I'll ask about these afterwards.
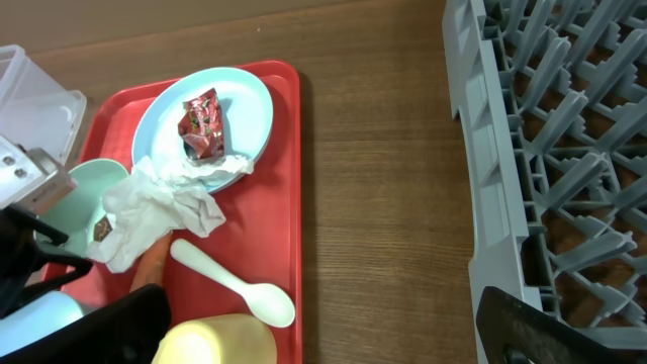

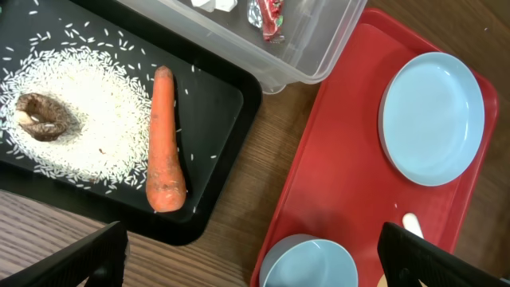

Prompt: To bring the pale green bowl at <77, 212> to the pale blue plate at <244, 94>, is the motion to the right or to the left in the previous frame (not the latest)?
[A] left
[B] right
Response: [B] right

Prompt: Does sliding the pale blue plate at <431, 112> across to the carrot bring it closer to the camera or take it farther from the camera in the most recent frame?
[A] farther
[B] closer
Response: [B] closer

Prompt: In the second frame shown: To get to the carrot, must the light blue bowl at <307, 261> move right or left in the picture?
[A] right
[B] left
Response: [B] left

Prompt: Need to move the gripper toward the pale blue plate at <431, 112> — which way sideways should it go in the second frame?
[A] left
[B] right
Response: [B] right

